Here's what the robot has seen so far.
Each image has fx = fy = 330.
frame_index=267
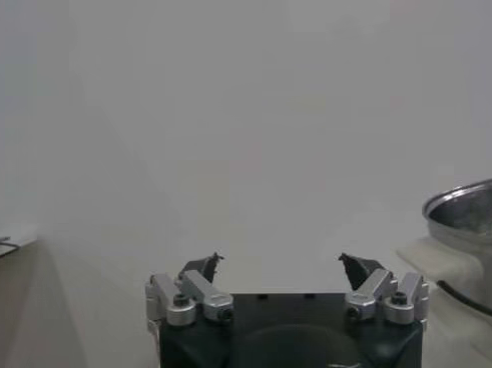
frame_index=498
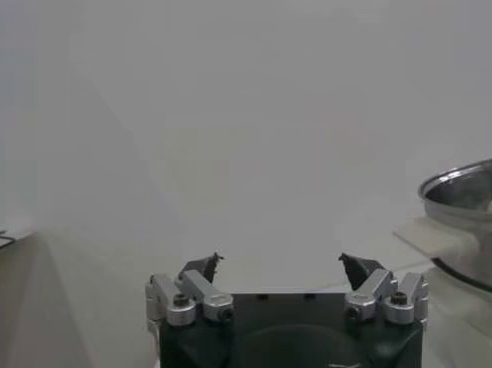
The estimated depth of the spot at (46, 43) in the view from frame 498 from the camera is 61.9cm.
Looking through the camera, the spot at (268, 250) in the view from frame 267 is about 66.9cm away.
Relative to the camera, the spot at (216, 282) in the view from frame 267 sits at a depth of 68.9cm.
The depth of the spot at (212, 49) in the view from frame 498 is 60.6cm.
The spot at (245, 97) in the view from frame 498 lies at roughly 61.9cm from the camera.
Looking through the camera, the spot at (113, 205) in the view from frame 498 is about 67.2cm away.
